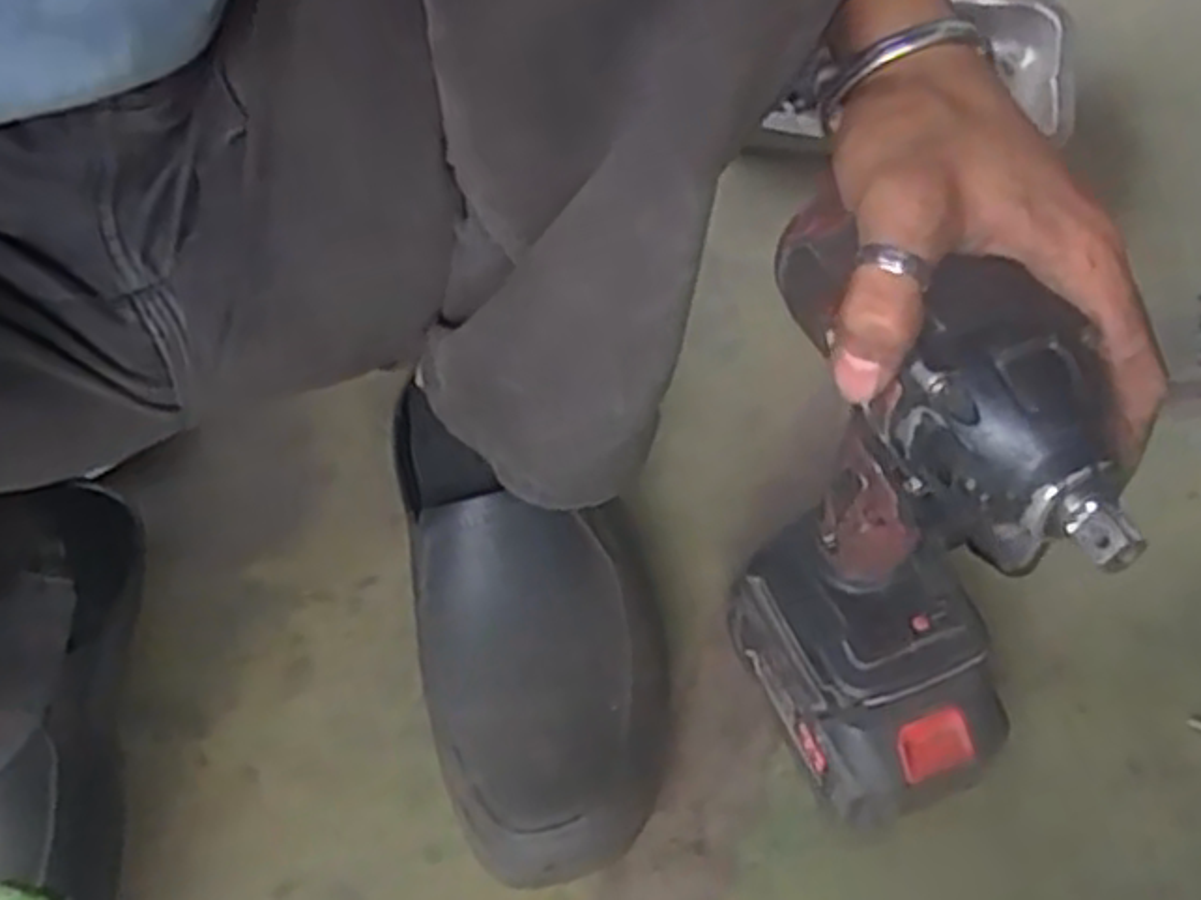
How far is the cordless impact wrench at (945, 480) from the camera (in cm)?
42.3
